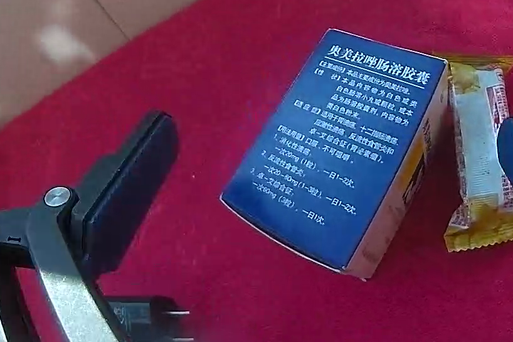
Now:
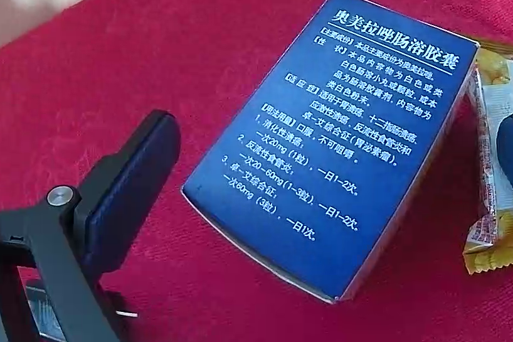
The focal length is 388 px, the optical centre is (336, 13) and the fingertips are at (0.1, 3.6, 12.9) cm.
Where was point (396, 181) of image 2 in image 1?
[383, 175]
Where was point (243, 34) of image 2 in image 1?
[258, 70]
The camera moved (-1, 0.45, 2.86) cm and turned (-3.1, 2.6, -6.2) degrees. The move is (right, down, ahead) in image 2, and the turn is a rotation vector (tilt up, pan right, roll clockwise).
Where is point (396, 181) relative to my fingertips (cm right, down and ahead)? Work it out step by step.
In image 1: (383, 175)
Lens distortion: significant, but it mostly cancels in the depth
Corrected for the turn = (383, 175) rotated by (3.1, -2.6, 6.2) degrees = (348, 153)
Shift in x = 348 − 396 = -48 px
Pixels from centre = 348 − 336 = 12 px
Depth = (focal length × move right − pixels from centre × move ahead) / shift = (388 × (-1) − 12 × 2.86) / (-48) = (-388 − 34.32) / (-48) = -422.32 / (-48) = 8.8 cm
Right of the camera ≈ 1.5 cm
Down from the camera ≈ 4.1 cm
Offset = (right, down, depth) − fingertips = (1.5, 4.1, 8.8) − (0.1, 3.6, 12.9) = (1.4, 0.5, -4.1) cm
Would closing now pinch that exact spot? maybe
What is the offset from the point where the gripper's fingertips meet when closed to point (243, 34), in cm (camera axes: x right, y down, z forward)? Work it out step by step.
In image 1: (258, 70)
Lens distortion: small
Corrected for the turn = (258, 70) rotated by (3.1, -2.6, 6.2) degrees = (235, 39)
Shift in x = 235 − 243 = -8 px, too small to triangulate
Depth by eye ≈ 18.7 cm
Right of the camera = (x − centre x) × depth / focal length = (243 − 336) × 18.7 / 388 = -4.5 cm
Down from the camera = (y − centre y) × depth / focal length = (34 − 13) × 18.7 / 388 = 1.0 cm
Offset = (right, down, depth) − fingertips = (-4.5, 1.0, 18.7) − (0.1, 3.6, 12.9) = (-4.6, -2.6, 5.8) cm
Would closing now pinch that exact spot? no
